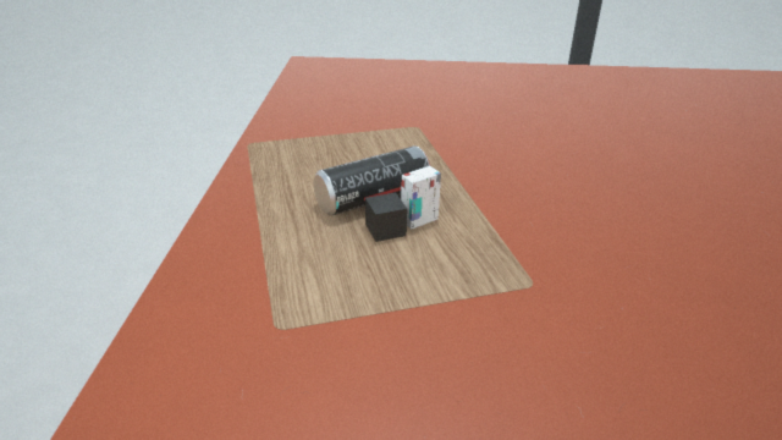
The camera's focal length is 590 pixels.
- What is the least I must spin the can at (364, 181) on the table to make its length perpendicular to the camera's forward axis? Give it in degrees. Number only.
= 31
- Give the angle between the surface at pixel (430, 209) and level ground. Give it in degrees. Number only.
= 90
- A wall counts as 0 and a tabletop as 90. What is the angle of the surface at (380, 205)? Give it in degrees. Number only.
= 89
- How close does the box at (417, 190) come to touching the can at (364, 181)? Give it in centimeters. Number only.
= 3
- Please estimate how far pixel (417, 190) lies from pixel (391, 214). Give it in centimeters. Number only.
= 4
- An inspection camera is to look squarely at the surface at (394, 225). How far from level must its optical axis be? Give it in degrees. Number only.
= 0
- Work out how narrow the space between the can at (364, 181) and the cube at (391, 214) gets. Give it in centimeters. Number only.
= 2
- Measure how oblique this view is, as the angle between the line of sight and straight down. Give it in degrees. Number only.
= 57
